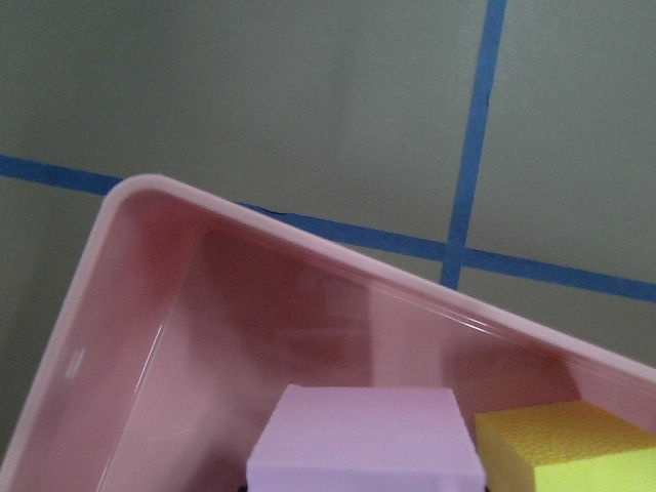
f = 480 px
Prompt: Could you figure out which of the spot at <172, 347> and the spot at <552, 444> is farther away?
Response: the spot at <172, 347>

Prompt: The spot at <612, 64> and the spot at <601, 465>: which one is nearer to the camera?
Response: the spot at <601, 465>

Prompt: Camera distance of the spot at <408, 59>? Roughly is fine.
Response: 0.24 m

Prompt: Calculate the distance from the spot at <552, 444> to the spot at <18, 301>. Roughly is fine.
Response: 0.25 m

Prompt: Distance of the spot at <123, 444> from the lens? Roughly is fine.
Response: 0.24 m

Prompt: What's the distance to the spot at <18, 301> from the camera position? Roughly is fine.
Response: 0.23 m

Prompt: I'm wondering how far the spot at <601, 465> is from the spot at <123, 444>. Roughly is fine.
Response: 0.22 m

